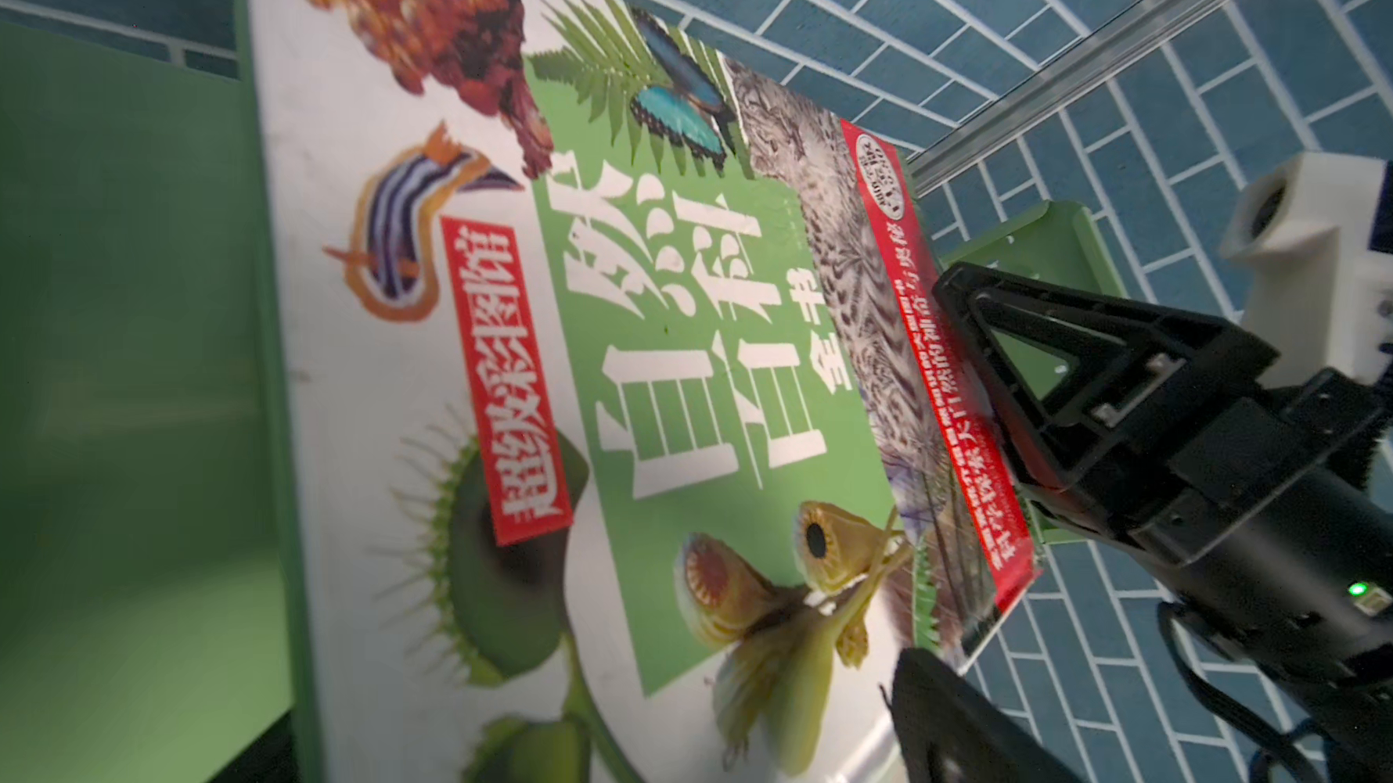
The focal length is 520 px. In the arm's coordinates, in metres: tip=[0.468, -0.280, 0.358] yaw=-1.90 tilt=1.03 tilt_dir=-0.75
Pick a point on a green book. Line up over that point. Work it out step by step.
Green book: pixel (675, 346)
Spot straight below the gripper: (630, 678)
Error right in the picture ≈ 0.004 m
Error up in the picture ≈ 0.057 m
Picture right, in the arm's axes = (cos(yaw), sin(yaw)) = (cos(-1.90), sin(-1.90)) = (-0.323, -0.946)
Picture up, in the arm's axes = (-sin(yaw), cos(yaw)) = (0.946, -0.323)
Move = error right * picture right + error up * picture up = 0.004 * (-0.323, -0.946) + 0.057 * (0.946, -0.323) = (0.053, -0.022) m
New position = tip + move = (0.468, -0.280) + (0.053, -0.022) = (0.521, -0.302) m
Distance to move = sqrt(0.053^2 + (-0.022)^2) = 0.057 m
Lined up to begin with (within 0.02 m)? 0.057 >= 0.02, so no
